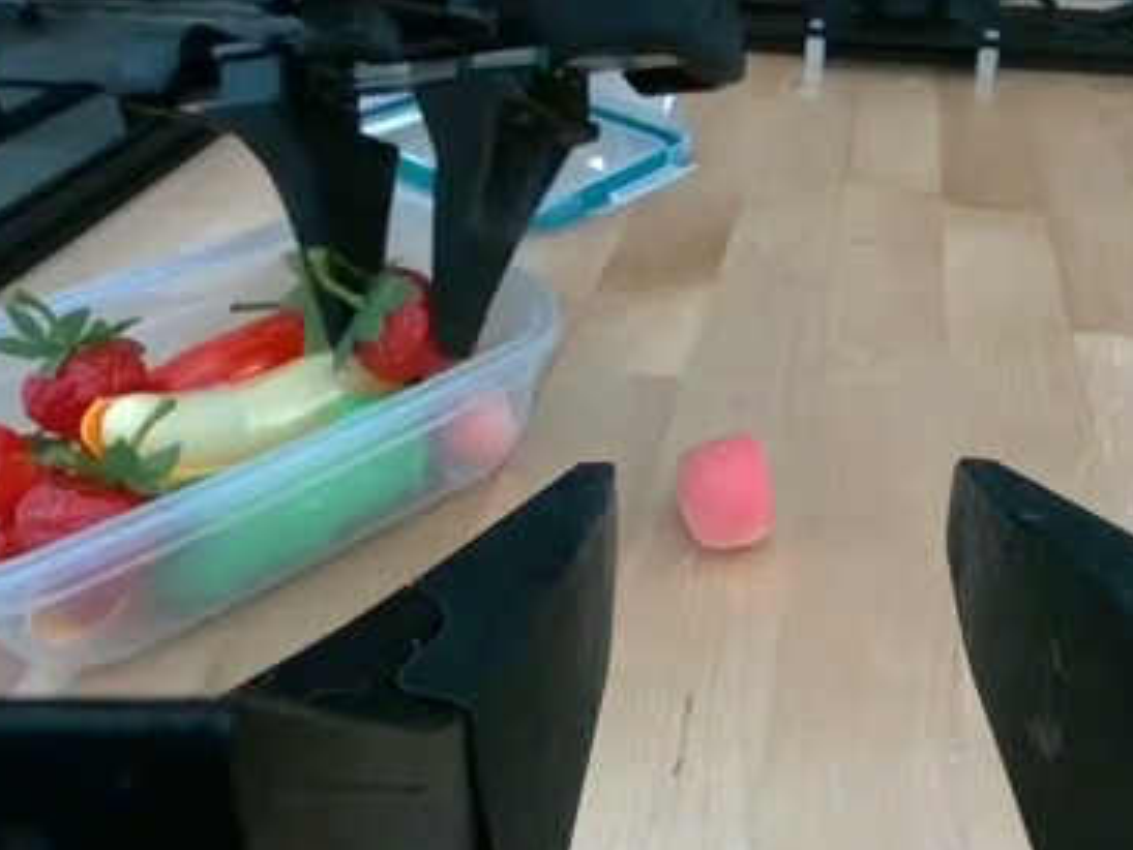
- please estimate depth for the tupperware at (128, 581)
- around 23.3 centimeters
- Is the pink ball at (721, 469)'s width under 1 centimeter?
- no
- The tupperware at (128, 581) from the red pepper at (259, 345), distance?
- around 10.0 centimeters
